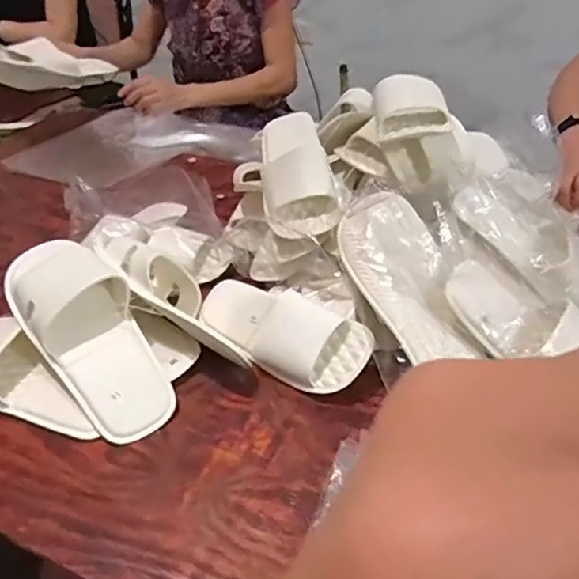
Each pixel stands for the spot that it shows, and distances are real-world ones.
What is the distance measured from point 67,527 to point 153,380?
16.7cm

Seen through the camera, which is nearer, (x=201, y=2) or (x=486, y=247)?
(x=486, y=247)

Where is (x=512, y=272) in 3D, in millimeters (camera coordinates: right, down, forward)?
(271, -21, 683)

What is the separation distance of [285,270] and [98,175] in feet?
1.839

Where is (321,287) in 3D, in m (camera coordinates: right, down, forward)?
(0.041, -0.003, 0.728)

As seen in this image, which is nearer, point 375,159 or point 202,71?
point 375,159

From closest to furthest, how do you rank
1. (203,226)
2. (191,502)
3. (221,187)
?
(191,502), (203,226), (221,187)

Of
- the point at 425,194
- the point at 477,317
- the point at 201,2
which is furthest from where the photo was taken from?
the point at 201,2

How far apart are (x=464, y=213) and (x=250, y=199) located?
0.380m

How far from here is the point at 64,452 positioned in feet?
1.951

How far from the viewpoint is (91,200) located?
0.912 m

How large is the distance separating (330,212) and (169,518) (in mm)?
406

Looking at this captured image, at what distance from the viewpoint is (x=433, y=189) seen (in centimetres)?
74.1

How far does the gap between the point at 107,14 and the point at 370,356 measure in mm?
1979

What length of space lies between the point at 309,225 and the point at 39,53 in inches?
30.78

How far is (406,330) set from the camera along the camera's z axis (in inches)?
24.62

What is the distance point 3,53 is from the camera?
3.733 feet

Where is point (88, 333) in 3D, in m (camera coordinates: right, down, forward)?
(-0.231, 0.050, 0.648)

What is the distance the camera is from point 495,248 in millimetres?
677

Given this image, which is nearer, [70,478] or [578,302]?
[70,478]

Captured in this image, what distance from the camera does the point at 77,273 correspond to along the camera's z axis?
2.220 ft

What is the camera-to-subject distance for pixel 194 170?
114.4cm

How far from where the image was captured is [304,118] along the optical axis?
0.807 m
